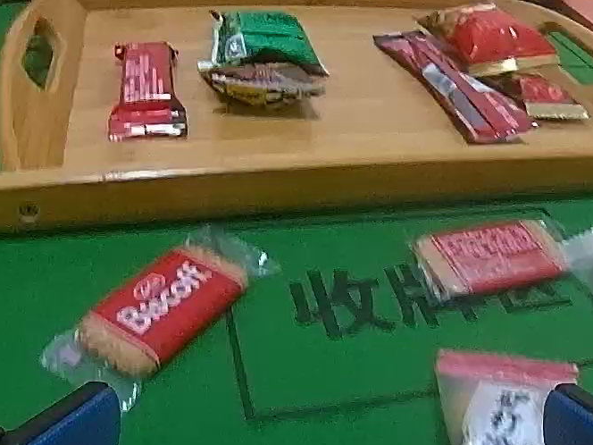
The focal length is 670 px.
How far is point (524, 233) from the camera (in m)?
0.285
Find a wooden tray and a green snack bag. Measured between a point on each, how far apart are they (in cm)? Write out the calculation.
Wooden tray: at (372, 113), depth ≈ 35.1 cm
Green snack bag: at (248, 36), depth ≈ 36.3 cm
Gap in the image plane ≈ 8.3 cm
Depth gap = 36.3 − 35.1 = 1.2 cm
Straight-line distance = √(gap in the image plane² + depth gap²) = √(8.3² + 1.2²) = 8.4 cm
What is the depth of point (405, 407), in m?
0.211
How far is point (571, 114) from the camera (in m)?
0.369
